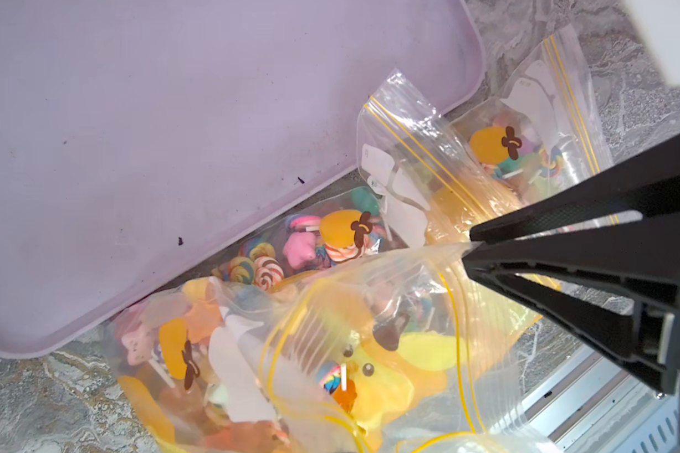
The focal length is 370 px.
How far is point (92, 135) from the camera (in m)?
0.231
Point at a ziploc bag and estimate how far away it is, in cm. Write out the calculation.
Position in the image: (435, 191)
Edge pixels: (381, 209), (459, 137)
Apparent span = √((459 - 381)² + (209 - 137)²) = 106 px
Physical span ≈ 6.5 cm
Distance from the camera = focal length × physical span / apparent span = 370 × 6.5 / 106 = 22.7 cm
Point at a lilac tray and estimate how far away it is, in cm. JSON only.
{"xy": [81, 103], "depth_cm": 23.0}
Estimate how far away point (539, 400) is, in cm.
31.4
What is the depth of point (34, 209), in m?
0.224
